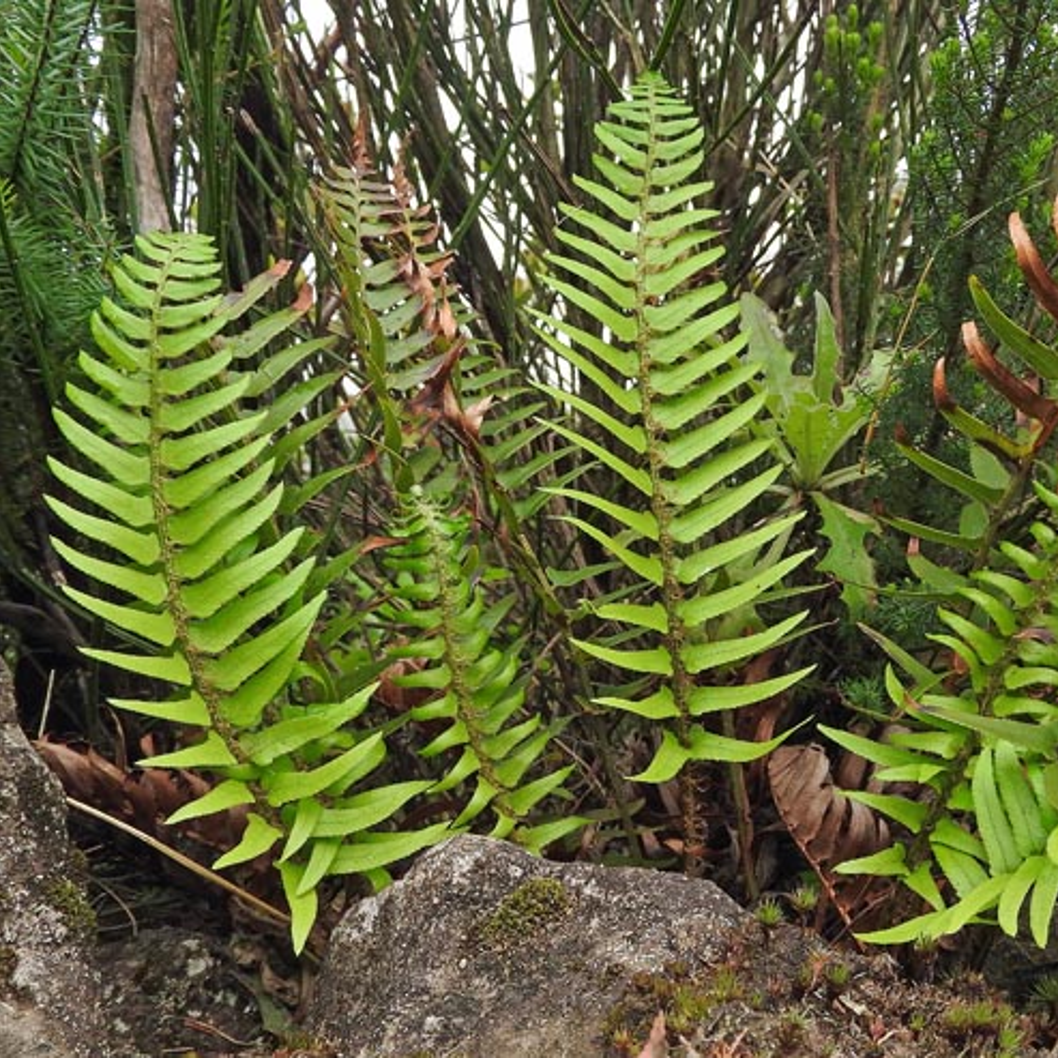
* **width across the dry brown leaf on ground located at (x=827, y=825):** 4.3cm
* **camera range to the dry brown leaf on ground located at (x=827, y=825):** 113.4cm
